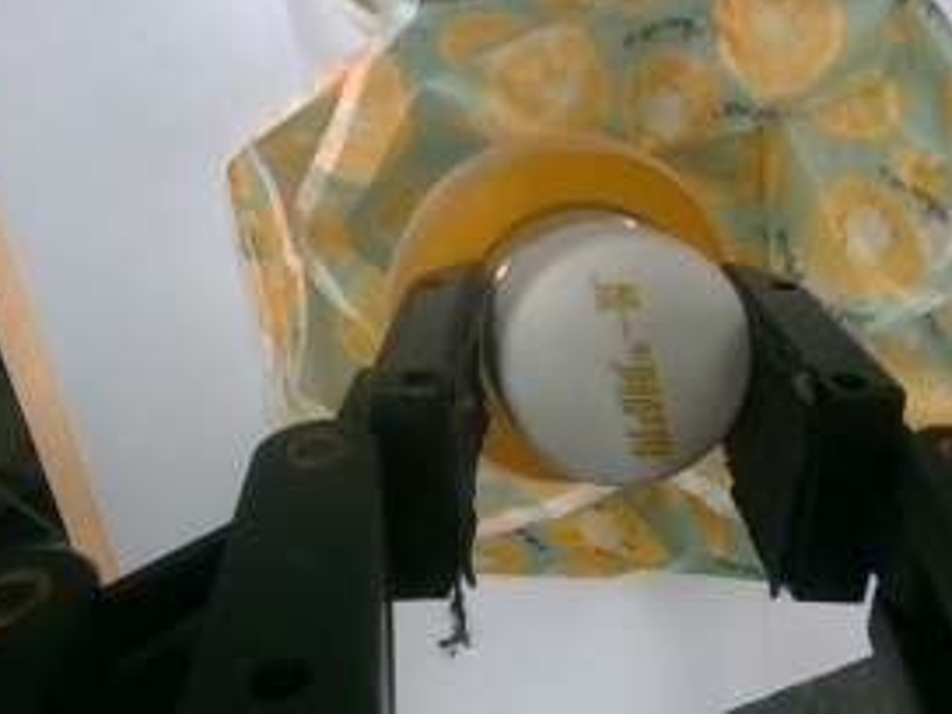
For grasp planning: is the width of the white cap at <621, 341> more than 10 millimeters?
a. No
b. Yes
b
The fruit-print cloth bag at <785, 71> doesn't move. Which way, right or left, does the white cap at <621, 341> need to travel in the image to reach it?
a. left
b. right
b
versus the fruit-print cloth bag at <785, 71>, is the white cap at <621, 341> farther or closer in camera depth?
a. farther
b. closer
b
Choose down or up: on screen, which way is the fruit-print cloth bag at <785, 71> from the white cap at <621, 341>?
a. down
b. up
b
